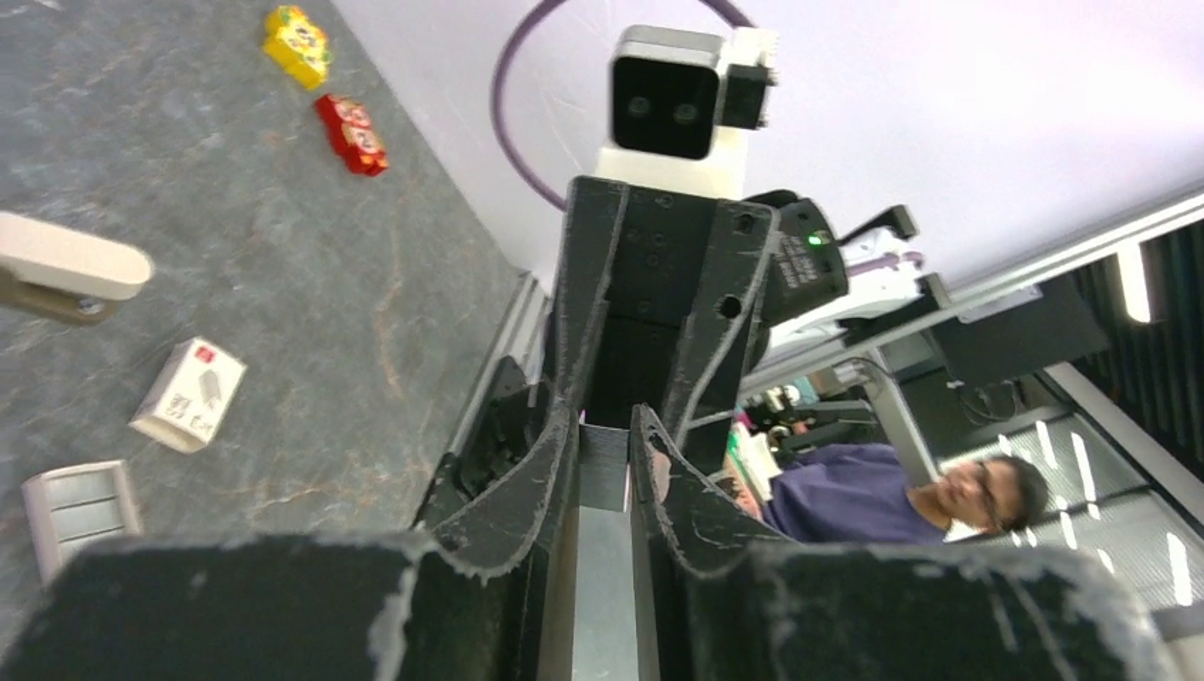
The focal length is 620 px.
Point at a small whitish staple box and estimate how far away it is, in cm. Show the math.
Position in the image: (189, 395)
Opposite edges: (163, 444), (221, 348)
Apparent span = sqrt((221 - 163)**2 + (444 - 348)**2) = 112 px
Real span ~ 5.7 cm
Depth = focal length * real span / apparent span = 620 * 5.7 / 112 = 31.6 cm
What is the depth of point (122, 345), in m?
0.30
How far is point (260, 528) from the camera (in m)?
0.33
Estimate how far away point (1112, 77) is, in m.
0.66
